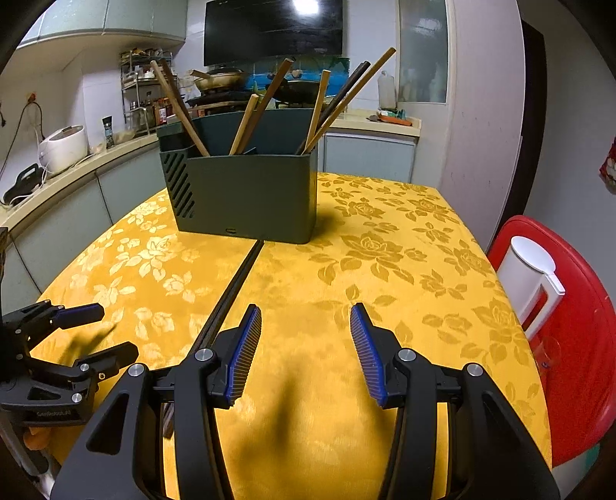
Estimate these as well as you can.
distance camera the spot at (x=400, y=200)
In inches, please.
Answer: Maybe 17 inches.
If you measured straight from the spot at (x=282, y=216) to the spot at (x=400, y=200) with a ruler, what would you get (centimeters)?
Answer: Roughly 26 centimeters in a straight line.
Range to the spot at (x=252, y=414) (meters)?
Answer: 0.13 meters, roughly.
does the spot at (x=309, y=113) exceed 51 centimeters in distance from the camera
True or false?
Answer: False.
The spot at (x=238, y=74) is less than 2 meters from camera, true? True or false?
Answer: True.
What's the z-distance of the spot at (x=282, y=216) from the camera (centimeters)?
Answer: It's about 28 centimeters away.
